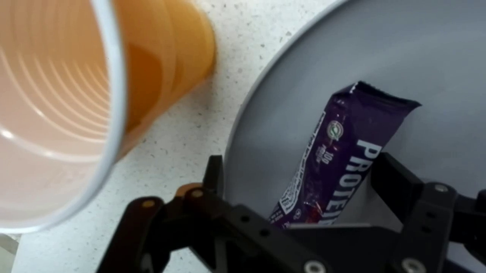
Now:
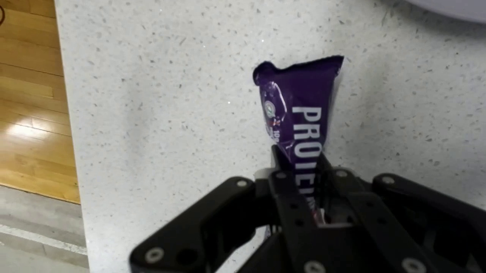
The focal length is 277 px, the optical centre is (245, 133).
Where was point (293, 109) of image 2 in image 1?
moved
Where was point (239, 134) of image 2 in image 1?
out of view
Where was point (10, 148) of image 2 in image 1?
out of view
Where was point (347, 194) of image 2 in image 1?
on the gripper
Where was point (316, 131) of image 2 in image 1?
moved
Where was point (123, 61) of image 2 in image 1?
[73, 239]
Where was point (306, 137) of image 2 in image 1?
moved
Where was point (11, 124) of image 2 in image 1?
out of view
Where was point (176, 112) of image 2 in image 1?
out of view
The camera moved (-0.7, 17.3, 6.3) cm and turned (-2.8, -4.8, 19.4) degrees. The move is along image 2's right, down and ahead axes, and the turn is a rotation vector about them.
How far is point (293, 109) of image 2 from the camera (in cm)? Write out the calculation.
Same point in image 1: it moved, so can't triangulate
Depth by eye ≈ 13.9 cm
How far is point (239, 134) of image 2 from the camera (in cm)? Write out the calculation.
Same point in image 1: out of view, so can't triangulate
Depth by eye ≈ 20.6 cm
